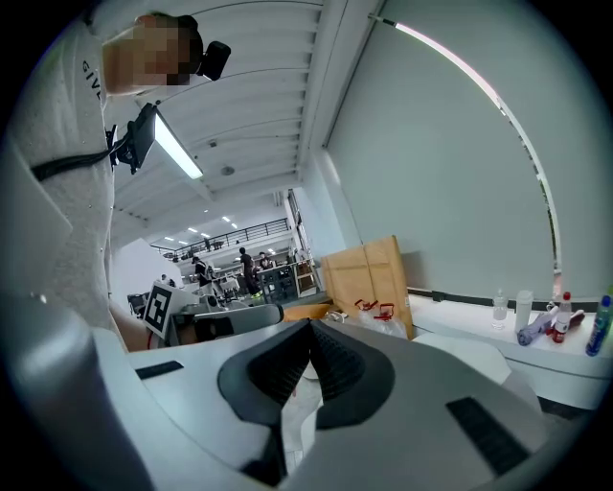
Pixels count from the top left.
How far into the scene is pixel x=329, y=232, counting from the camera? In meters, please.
2.34 m, roughly.
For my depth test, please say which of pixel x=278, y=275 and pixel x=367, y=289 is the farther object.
Pixel x=278, y=275, it's more distant.
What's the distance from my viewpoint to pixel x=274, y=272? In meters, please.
The camera is 3.47 m from pixel x=274, y=272.
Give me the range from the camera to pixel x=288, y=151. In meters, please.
2.39 m.
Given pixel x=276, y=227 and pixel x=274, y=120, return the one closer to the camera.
It's pixel x=274, y=120.
